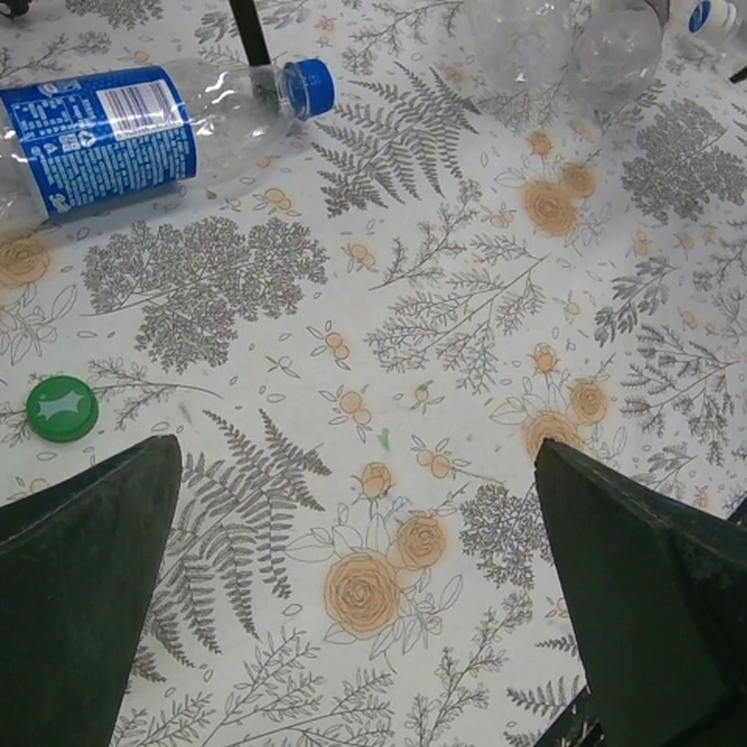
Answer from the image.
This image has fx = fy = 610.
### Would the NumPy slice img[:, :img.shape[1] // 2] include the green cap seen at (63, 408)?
Yes.

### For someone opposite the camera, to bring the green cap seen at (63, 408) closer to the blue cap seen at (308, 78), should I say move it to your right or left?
Left.

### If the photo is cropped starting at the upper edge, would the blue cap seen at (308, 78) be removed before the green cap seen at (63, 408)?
Yes.

